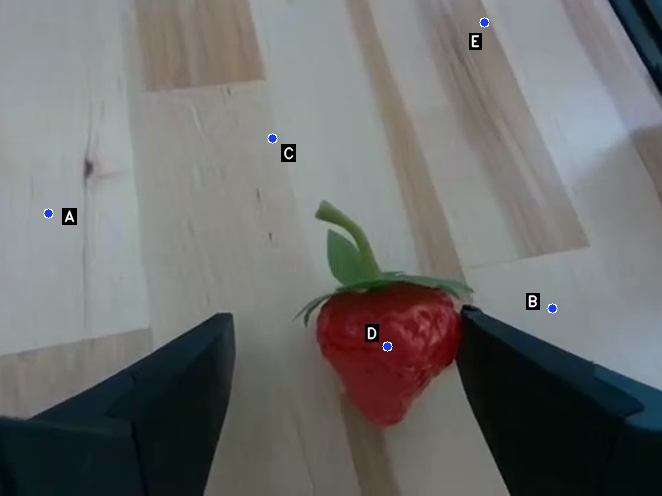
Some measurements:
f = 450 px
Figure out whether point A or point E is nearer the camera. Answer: point A
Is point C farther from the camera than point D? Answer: yes
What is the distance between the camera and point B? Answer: about 129mm
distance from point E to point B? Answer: about 106mm
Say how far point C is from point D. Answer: about 75mm
